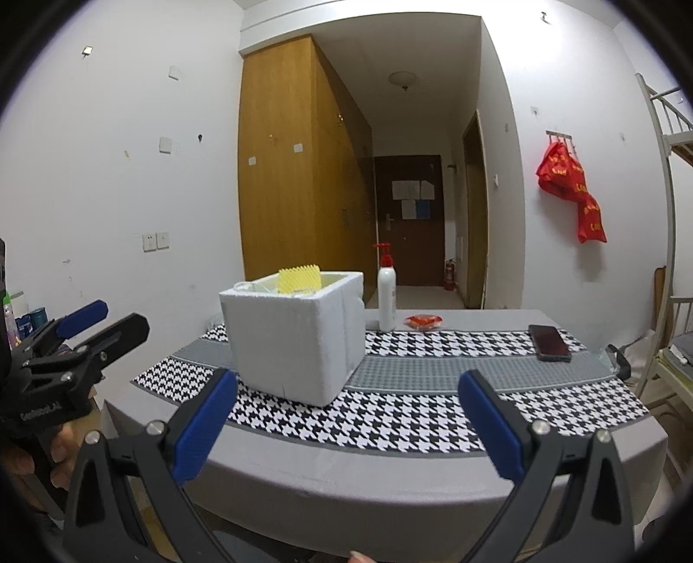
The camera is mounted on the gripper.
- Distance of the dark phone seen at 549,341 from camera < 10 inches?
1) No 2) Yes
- 1)
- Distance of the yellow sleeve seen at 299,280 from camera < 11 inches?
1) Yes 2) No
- 2)
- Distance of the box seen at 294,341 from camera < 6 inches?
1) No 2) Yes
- 1)
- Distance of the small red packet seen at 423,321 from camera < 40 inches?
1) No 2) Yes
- 2)
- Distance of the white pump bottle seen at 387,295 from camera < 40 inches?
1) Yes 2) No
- 1)
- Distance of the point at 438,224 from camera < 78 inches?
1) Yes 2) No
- 2)
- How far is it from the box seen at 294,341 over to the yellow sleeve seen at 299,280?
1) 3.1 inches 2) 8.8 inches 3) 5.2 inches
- 3)
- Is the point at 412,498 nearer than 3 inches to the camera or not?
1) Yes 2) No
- 2)
